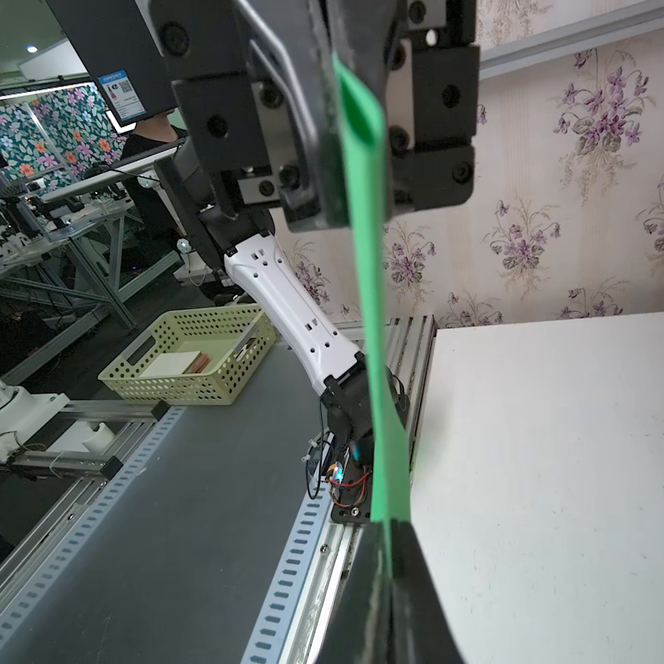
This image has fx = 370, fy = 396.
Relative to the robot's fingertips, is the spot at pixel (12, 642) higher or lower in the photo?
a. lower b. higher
a
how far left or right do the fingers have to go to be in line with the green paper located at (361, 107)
Left: 0.4 cm.
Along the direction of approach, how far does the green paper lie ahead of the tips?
1.4 cm.
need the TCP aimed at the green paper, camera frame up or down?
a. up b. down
a
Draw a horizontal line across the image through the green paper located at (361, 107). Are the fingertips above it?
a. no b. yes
a
